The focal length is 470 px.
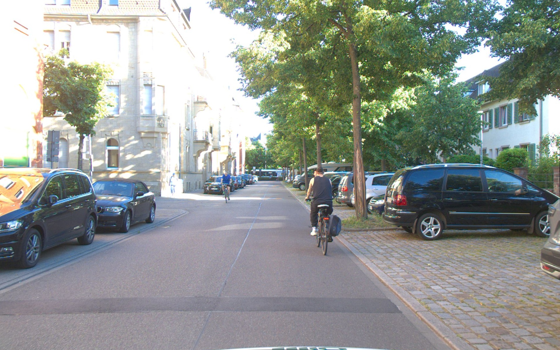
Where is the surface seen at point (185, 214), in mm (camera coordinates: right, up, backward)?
(-4078, -1653, -19415)

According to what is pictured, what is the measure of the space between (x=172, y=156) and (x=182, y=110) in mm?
4523

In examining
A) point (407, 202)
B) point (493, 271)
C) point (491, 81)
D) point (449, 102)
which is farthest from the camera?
point (449, 102)

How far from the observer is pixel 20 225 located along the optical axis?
25.3ft

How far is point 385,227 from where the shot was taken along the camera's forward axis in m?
13.3

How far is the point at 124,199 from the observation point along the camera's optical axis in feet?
43.4

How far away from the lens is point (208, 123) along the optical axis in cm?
5350

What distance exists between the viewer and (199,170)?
4804cm

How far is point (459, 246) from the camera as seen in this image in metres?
10.0

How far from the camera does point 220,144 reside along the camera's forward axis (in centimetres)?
5546

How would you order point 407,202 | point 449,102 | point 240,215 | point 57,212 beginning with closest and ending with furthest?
point 57,212 → point 407,202 → point 240,215 → point 449,102

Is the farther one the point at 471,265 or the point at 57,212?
the point at 57,212

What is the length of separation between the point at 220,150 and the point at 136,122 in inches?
918

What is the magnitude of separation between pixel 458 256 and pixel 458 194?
2796mm

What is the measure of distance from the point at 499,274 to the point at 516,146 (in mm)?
27122

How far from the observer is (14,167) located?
969cm

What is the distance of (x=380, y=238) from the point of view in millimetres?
11752

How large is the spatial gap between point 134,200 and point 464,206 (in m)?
9.04

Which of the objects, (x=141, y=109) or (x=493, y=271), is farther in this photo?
(x=141, y=109)

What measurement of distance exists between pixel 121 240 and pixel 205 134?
138ft

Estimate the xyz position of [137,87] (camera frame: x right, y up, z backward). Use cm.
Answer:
(-1022, 556, -3267)

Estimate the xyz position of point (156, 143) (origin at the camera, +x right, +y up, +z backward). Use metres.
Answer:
(-8.93, 1.86, -32.74)

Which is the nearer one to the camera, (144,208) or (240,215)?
(144,208)
